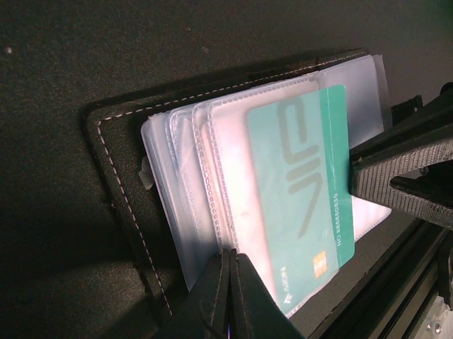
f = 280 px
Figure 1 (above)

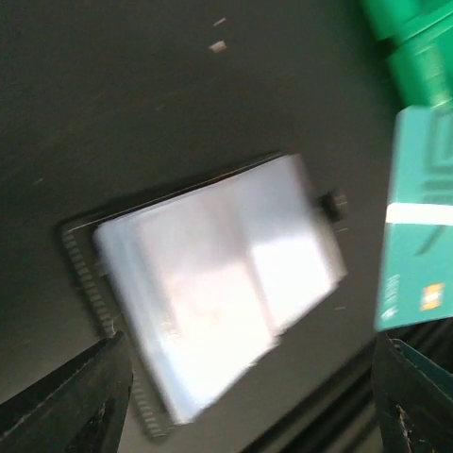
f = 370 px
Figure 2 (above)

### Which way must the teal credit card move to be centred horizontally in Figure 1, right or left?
left

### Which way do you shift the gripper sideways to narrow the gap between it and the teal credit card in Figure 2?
right

